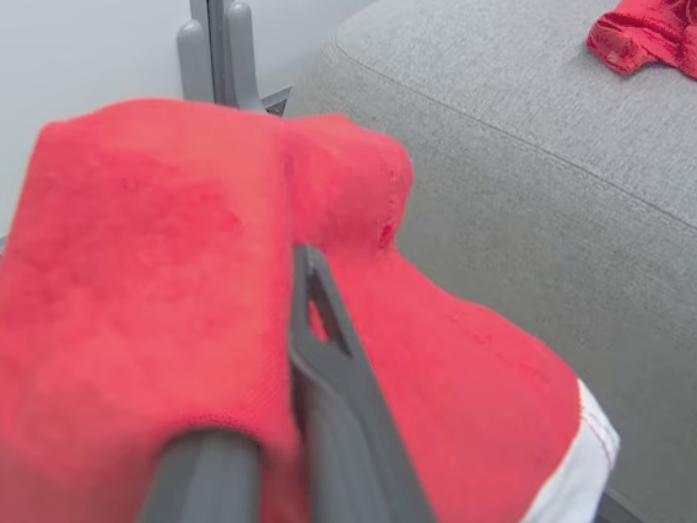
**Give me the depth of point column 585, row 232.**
Close to 385 millimeters.

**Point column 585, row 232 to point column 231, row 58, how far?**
566 millimeters or so.

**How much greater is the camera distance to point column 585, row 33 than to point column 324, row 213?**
About 338 millimeters further away.

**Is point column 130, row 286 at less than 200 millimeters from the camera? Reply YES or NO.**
YES

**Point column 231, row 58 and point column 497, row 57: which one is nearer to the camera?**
I'd say point column 497, row 57.

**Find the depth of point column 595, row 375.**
Maybe 419 millimeters.

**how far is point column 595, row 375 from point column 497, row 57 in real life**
Just about 236 millimeters.

